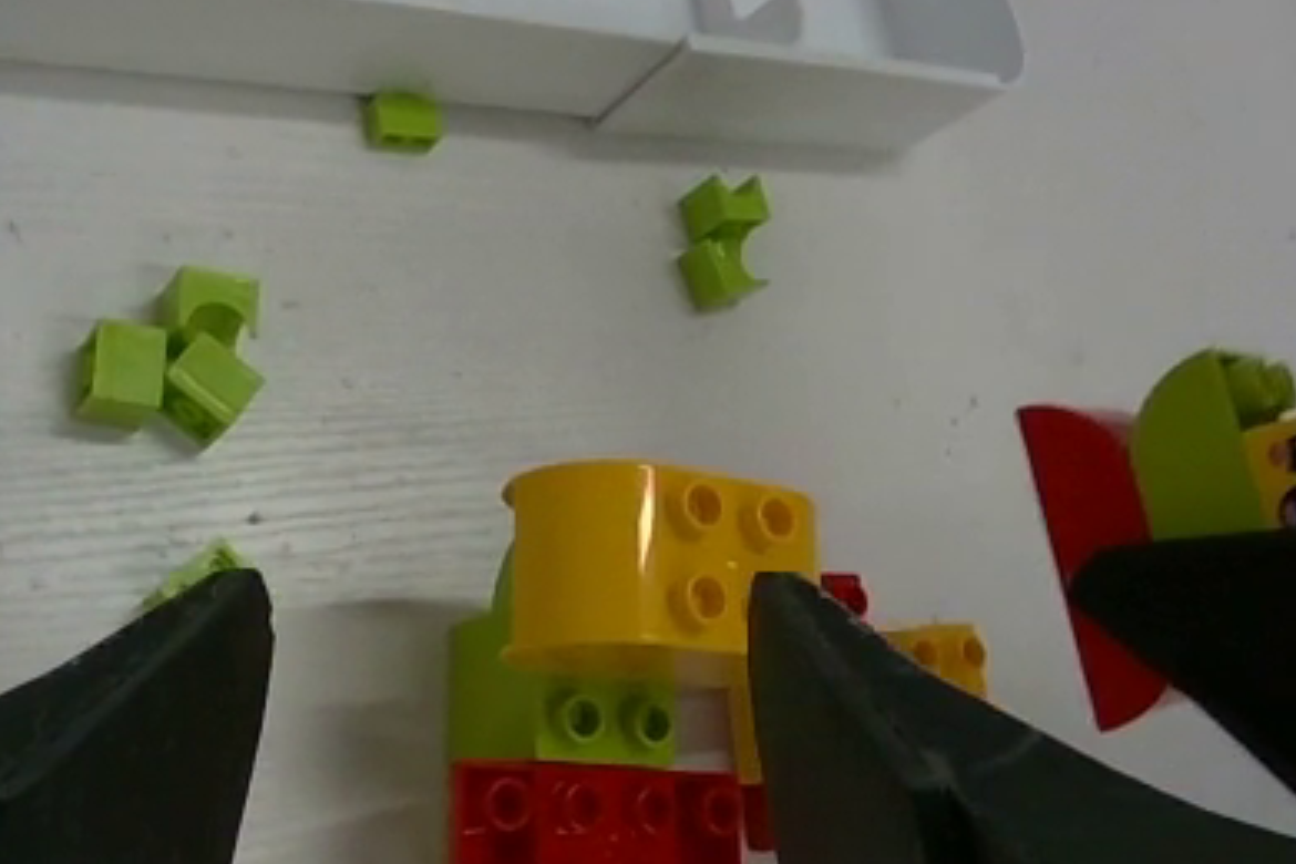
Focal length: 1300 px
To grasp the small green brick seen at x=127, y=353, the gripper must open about 1.5 cm.
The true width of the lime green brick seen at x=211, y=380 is 1.6 cm.
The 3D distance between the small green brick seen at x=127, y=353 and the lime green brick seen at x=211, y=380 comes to 1.6 cm.
